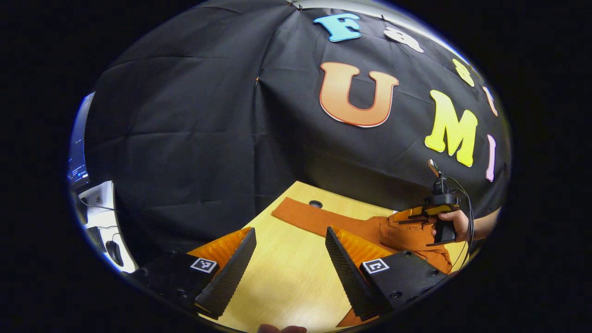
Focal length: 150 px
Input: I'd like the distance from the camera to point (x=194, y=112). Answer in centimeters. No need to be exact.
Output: 38 centimeters
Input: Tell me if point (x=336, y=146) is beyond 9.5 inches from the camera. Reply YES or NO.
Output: YES
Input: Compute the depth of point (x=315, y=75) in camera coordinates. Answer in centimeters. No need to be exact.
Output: 45 centimeters
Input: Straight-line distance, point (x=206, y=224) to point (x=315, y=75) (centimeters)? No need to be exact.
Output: 84 centimeters
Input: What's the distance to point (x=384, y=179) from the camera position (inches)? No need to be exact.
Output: 19 inches
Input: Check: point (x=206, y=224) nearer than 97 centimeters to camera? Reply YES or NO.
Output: YES
